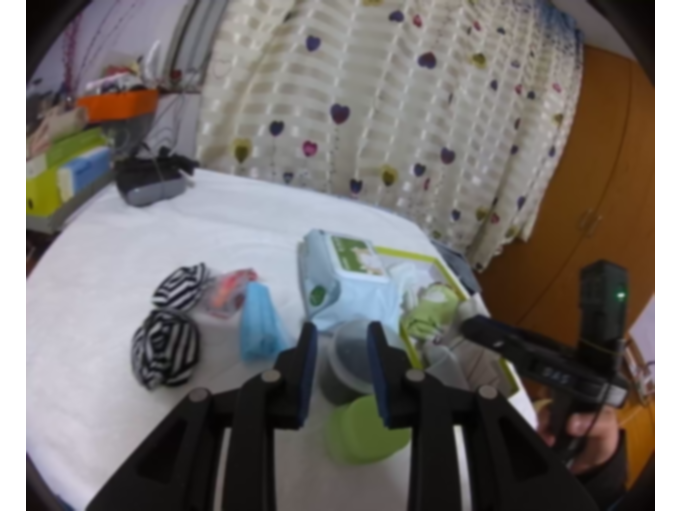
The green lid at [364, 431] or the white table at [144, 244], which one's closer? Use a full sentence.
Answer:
Measured from the camera, the closer of the white table at [144, 244] and the green lid at [364, 431] is the green lid.
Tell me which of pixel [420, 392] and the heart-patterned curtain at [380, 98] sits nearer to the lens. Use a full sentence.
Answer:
Between pixel [420, 392] and the heart-patterned curtain at [380, 98], the lens is nearest to pixel [420, 392].
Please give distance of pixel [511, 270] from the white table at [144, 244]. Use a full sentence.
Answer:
A straight line from pixel [511, 270] to the white table at [144, 244] would be 123.8 cm long.
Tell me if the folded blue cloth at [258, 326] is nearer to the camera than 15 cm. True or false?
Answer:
false
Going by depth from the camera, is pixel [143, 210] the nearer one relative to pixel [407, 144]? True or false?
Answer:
true
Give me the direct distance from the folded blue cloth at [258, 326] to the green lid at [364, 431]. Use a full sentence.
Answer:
Measured in 3D, the distance from the folded blue cloth at [258, 326] to the green lid at [364, 431] is 12.2 cm.
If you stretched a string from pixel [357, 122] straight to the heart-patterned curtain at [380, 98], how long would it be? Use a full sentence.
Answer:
The distance of pixel [357, 122] from the heart-patterned curtain at [380, 98] is about 9.9 cm.
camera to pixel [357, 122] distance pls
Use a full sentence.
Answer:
In camera coordinates, pixel [357, 122] has a depth of 60.6 cm.
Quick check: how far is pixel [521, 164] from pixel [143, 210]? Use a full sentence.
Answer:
A string stretched from pixel [521, 164] to pixel [143, 210] would measure 119.3 cm.
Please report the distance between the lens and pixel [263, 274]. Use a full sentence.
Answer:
From the look of it, pixel [263, 274] is 29.9 cm from the camera.
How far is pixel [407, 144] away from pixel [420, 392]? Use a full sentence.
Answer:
Going straight from pixel [407, 144] to pixel [420, 392] covers 77.6 cm.
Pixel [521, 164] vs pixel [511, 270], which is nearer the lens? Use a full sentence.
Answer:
For pixel [521, 164] versus pixel [511, 270], closer to the camera is pixel [521, 164].
